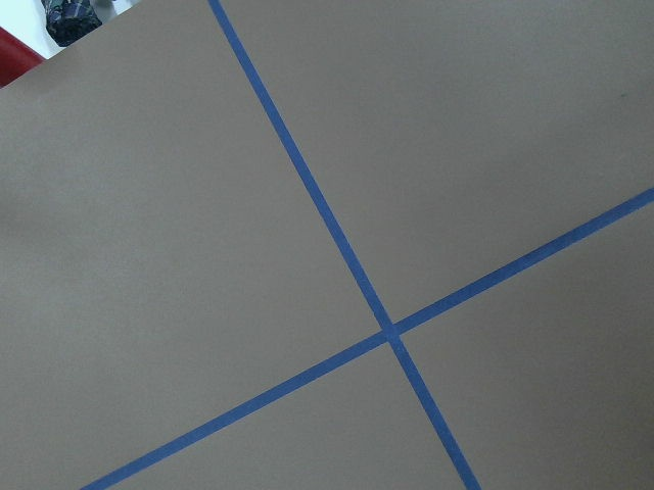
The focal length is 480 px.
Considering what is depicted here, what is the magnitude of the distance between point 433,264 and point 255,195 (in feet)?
0.55

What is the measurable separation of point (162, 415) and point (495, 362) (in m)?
0.28

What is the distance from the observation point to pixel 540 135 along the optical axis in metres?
0.39

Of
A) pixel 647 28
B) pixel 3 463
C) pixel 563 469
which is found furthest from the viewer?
pixel 3 463

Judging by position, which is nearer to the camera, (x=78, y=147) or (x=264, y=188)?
(x=264, y=188)

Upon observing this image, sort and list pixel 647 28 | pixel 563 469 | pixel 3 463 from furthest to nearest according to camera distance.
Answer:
pixel 3 463 → pixel 647 28 → pixel 563 469

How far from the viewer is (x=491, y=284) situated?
38.2cm

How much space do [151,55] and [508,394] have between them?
443mm

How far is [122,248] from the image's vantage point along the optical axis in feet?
1.44

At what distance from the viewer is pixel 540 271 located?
1.239ft

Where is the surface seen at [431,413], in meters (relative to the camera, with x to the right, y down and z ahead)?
(0.082, 0.132, 0.376)

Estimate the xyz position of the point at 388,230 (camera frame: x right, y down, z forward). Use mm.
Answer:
(52, -15, 401)

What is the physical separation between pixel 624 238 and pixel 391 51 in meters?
0.25

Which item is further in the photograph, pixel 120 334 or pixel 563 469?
pixel 120 334

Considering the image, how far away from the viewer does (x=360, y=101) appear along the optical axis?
1.380ft

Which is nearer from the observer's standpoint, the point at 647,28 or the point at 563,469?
the point at 563,469

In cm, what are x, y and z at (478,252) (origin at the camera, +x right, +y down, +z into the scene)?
(12.3, 0.4, 38.7)

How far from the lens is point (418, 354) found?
384 mm

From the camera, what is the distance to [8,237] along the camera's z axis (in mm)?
459

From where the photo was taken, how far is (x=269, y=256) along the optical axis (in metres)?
0.41

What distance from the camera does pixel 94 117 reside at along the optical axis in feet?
1.52

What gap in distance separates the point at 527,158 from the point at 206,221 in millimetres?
280

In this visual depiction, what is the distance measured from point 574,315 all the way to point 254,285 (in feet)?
0.85
